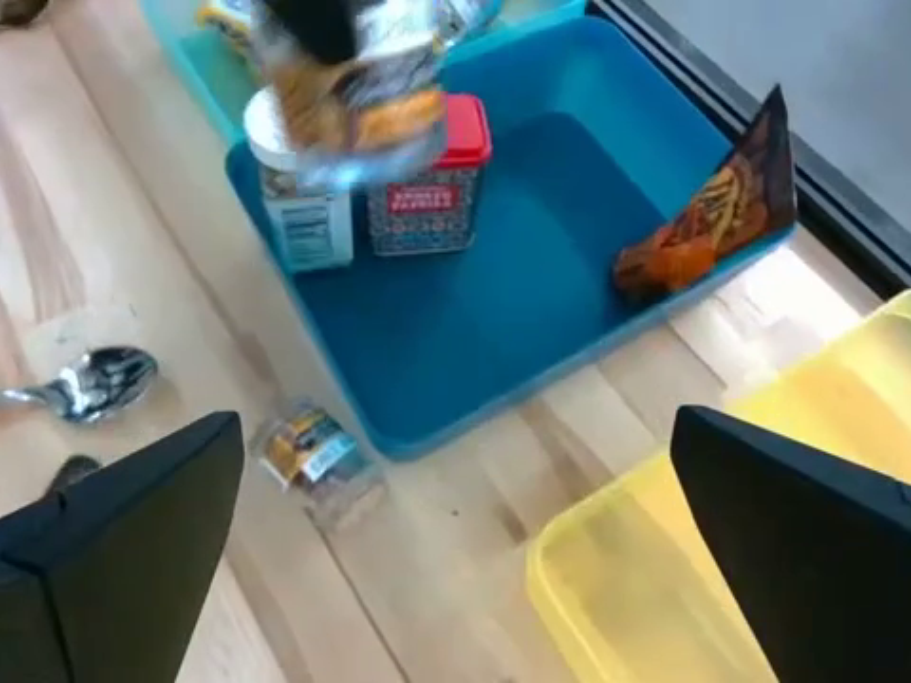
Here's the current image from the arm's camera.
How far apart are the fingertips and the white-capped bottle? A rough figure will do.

My estimate: 23 cm.

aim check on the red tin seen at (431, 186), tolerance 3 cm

yes

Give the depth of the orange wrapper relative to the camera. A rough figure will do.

The orange wrapper sits about 31 cm away.

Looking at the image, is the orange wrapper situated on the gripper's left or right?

Right, I think.

